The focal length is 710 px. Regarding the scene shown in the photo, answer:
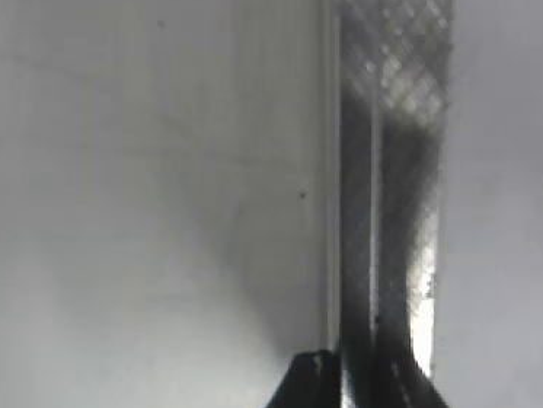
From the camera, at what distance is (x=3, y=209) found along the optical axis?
11.0cm

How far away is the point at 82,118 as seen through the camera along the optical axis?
10.7cm

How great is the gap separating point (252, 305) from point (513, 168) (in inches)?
1.90

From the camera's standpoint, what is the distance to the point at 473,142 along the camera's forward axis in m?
0.111

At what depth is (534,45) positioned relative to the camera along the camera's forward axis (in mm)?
106

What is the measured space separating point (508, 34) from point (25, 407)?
0.310ft

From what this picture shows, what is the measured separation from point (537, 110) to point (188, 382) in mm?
73

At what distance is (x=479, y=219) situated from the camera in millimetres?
106

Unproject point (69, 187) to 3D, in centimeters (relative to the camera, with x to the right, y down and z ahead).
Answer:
(-3.0, -0.2, 11.1)

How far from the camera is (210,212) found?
0.377ft

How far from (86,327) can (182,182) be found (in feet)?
0.095

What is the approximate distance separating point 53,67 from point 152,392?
2.20 inches

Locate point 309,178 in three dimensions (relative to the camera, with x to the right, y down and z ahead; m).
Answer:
(0.006, -0.004, 0.114)

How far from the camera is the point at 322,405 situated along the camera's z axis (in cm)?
10.0

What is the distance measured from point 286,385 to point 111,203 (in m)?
0.038

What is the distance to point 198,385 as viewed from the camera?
0.124 metres

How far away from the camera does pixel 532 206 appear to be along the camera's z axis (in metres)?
0.106

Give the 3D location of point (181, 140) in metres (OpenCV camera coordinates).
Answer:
(-0.014, -0.010, 0.110)
